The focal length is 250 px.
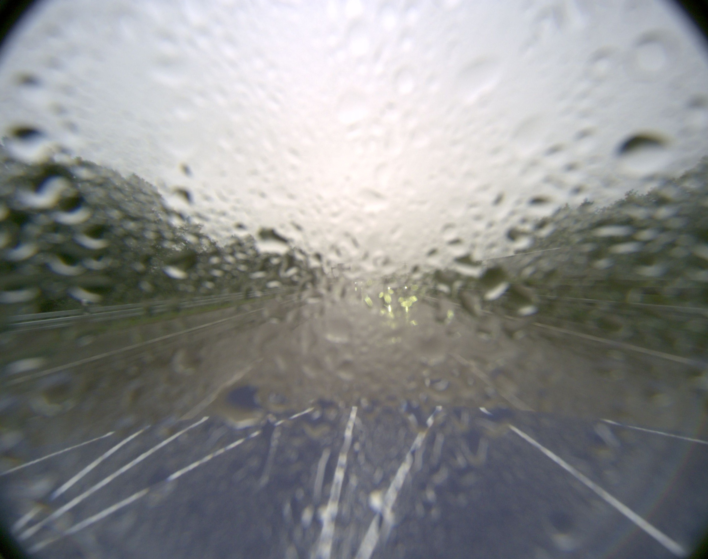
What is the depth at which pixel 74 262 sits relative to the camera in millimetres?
21206

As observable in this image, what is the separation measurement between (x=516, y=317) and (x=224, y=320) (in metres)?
12.6

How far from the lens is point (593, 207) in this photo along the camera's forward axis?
61610 mm

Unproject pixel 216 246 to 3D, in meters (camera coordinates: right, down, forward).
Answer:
(-22.55, -5.83, 40.39)

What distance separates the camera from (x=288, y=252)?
67.6m

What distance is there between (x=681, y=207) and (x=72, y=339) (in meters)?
53.6

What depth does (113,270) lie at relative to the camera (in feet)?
79.4

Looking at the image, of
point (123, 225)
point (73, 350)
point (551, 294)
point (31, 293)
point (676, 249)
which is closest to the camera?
point (73, 350)

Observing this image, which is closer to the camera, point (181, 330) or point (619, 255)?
point (181, 330)

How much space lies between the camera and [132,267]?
28.1 meters

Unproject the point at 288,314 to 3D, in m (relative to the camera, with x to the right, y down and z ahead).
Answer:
(-3.46, 1.67, 12.83)

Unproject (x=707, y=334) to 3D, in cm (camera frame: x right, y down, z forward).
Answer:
(681, 101, 481)

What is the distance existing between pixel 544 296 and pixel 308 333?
9.45 m

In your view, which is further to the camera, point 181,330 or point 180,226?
point 180,226

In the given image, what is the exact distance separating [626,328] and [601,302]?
163 cm

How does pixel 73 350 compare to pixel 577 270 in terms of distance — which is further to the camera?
pixel 577 270

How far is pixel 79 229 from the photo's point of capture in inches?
759

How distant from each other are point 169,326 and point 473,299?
596 inches

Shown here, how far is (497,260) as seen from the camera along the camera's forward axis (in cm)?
3497

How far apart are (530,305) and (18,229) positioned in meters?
32.3

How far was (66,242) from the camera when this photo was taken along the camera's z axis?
64.1ft

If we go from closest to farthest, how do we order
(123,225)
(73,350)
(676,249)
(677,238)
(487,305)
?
(73,350), (487,305), (123,225), (676,249), (677,238)

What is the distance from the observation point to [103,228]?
2482cm
